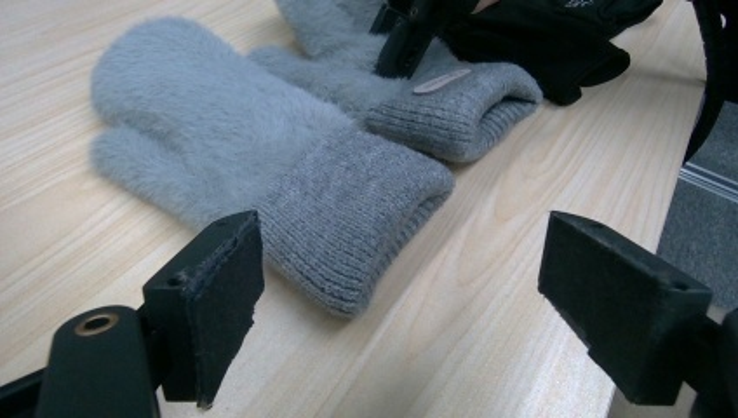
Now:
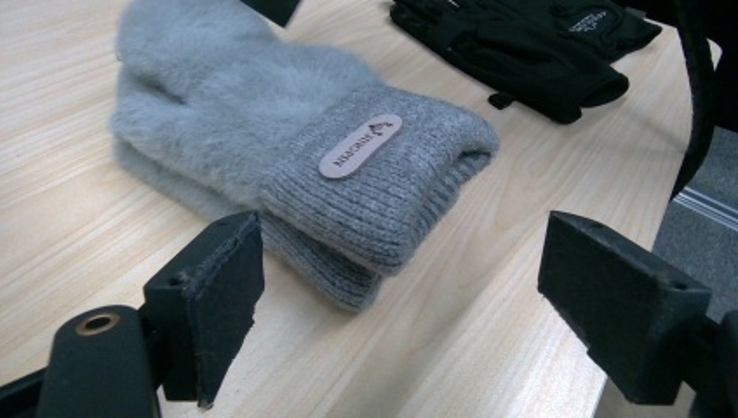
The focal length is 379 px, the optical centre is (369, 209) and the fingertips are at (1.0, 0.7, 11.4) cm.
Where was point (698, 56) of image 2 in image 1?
[712, 24]
